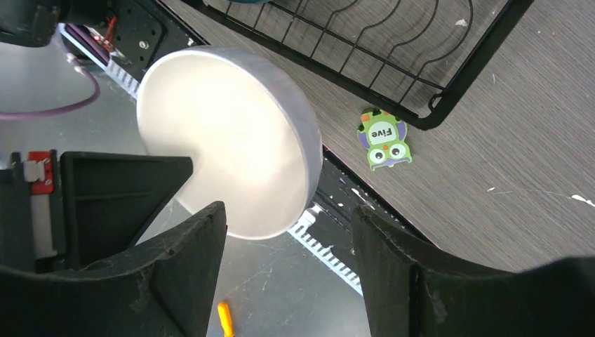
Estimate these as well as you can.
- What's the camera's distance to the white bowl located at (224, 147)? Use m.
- The camera is 0.218 m from the white bowl located at (224, 147).
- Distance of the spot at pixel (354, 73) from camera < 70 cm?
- yes
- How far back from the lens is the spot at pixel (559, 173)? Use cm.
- Depth: 32.1 cm.
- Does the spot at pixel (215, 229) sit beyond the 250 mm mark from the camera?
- no
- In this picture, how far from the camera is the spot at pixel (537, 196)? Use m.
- Maybe 0.336 m.
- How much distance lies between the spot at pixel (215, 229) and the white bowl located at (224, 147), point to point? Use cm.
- It comes to 10.1 cm.
